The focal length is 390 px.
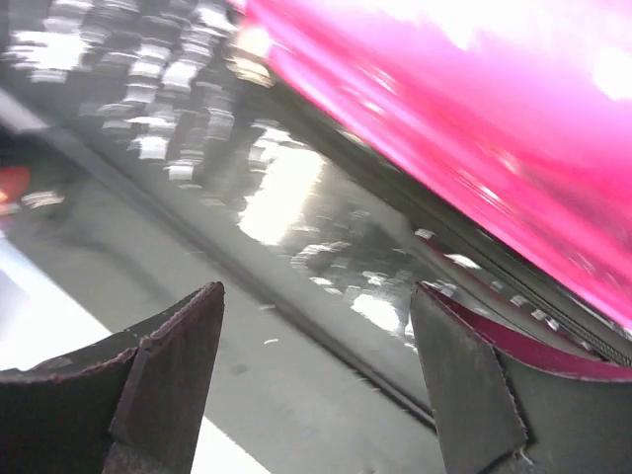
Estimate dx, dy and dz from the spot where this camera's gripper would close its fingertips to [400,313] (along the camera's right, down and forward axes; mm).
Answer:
(64, 36, 149)

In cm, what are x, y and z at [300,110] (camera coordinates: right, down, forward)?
(-1.6, -10.6, 31.2)

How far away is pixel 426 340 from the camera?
0.420 ft

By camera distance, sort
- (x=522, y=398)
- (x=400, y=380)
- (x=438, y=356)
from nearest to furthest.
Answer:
(x=522, y=398)
(x=438, y=356)
(x=400, y=380)

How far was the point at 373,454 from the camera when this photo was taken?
11.91 inches

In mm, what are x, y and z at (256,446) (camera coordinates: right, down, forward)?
(-53, 172, 321)

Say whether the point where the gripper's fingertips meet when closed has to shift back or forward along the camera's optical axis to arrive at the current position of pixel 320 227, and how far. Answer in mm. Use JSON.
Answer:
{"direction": "forward", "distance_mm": 161}

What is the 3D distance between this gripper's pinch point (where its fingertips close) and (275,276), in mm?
179

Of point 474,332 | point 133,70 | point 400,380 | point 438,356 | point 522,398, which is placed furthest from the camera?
point 133,70

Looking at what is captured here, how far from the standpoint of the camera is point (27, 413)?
0.050m

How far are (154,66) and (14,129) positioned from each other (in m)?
0.162

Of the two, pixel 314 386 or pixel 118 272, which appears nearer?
pixel 314 386

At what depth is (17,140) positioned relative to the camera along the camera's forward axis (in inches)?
14.68

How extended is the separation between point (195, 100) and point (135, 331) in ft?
0.933

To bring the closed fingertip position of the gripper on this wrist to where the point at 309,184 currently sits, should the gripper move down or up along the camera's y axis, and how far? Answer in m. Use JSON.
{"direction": "up", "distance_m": 0.065}

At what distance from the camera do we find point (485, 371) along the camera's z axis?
3.24 inches

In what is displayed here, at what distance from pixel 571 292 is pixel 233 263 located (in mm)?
260

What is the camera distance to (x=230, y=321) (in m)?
0.328

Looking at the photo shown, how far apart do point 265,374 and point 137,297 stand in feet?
0.443

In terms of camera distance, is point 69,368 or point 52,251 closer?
point 69,368

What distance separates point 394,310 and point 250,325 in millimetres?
120

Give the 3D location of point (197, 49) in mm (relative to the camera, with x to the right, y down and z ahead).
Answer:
(-106, -165, 331)

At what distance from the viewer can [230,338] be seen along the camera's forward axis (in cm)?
32.7

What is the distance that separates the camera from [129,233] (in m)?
0.349

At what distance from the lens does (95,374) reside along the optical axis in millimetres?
66

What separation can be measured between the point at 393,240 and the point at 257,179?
0.122 metres

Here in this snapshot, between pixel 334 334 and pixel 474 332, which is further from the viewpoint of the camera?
pixel 334 334
